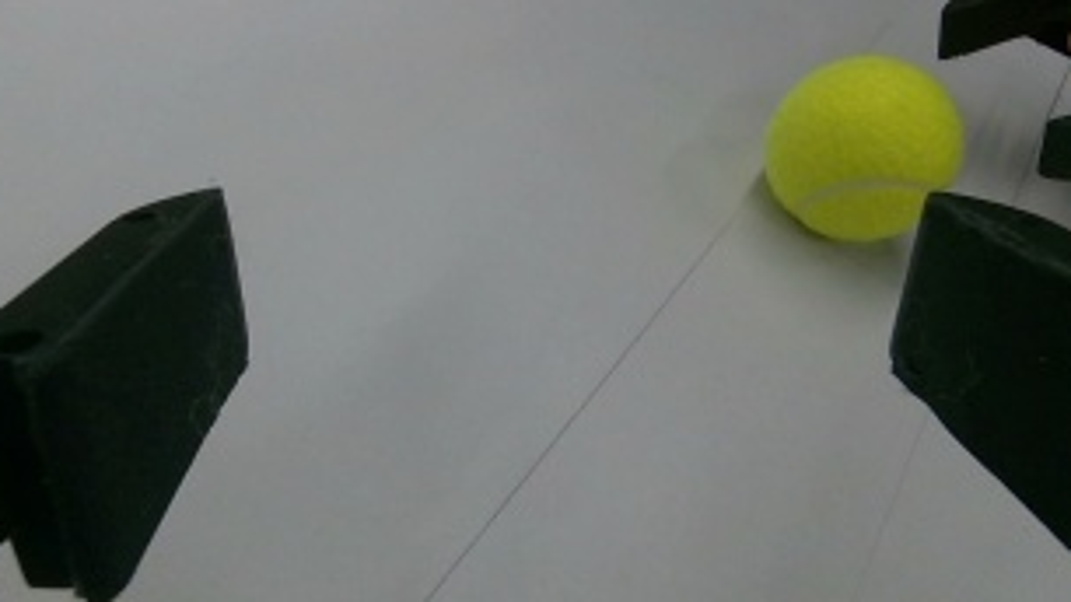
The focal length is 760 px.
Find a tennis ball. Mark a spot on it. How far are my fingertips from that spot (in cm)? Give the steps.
Where the fingertips would meet: pixel (554, 261), depth ≈ 10.8 cm
Tennis ball: pixel (862, 145), depth ≈ 25.3 cm
Ahead = object depth - fingertip depth = 25.3 - 10.8 = 14.5 cm
Right of the fingertips ≈ 10.9 cm
Down from the fingertips ≈ -4.5 cm
Total distance = √(ahead² + right² + down²) = √(14.5² + 10.9² + (-4.5)²) = 18.7 cm
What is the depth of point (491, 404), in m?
0.223
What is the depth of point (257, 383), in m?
0.211
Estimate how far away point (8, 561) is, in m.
0.172
